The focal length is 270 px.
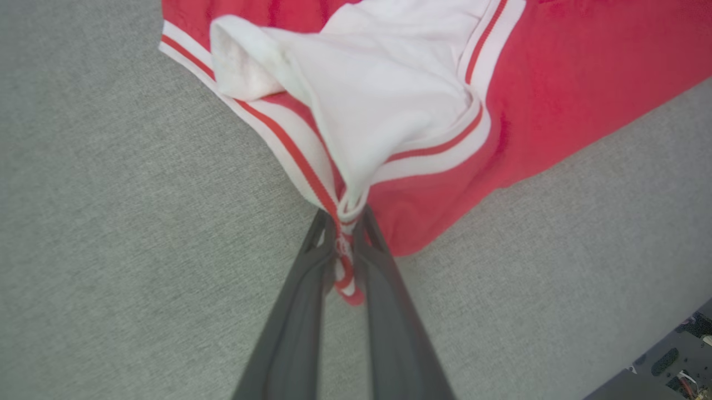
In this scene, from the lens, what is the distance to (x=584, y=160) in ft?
0.529

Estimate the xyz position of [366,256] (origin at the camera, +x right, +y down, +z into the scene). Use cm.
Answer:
(0.3, 1.9, 7.7)

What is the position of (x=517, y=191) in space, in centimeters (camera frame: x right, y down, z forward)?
(9.4, 0.1, 15.6)

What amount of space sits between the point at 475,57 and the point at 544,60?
0.044 metres

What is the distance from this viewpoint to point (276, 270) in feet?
0.469

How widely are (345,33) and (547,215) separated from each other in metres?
0.154

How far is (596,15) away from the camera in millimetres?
158

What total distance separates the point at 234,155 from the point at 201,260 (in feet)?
0.190

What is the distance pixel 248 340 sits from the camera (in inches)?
5.55

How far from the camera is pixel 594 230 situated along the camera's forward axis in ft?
0.537

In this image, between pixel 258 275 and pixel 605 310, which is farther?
pixel 605 310

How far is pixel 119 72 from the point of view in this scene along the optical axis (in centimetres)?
14.4

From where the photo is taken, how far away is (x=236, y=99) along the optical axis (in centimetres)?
13.1

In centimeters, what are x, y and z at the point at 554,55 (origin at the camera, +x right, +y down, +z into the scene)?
(11.6, -7.9, 15.3)

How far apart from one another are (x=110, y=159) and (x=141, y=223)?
0.127 feet

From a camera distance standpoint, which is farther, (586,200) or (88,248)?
(586,200)

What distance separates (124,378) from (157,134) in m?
0.132

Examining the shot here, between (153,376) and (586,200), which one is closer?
(153,376)

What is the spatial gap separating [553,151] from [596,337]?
0.421 ft

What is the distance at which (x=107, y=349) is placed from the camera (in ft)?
0.445

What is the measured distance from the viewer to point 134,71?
14.4cm
